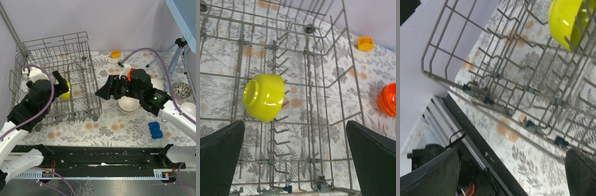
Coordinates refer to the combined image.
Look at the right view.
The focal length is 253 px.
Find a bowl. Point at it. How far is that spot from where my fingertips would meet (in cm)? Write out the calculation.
Where the fingertips would meet: at (511, 153), depth ≈ 14.9 cm
Bowl: at (572, 6), depth ≈ 35.4 cm
Ahead = object depth − fingertip depth = 35.4 − 14.9 = 20.5 cm
Right of the fingertips ≈ 8.5 cm
Down from the fingertips ≈ -18.3 cm
Distance = √(ahead² + right² + down²) = √(20.5² + 8.5² + (-18.3)²) = 28.8 cm
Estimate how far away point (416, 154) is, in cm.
48.3
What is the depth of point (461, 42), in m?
0.711
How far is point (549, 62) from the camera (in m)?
0.511
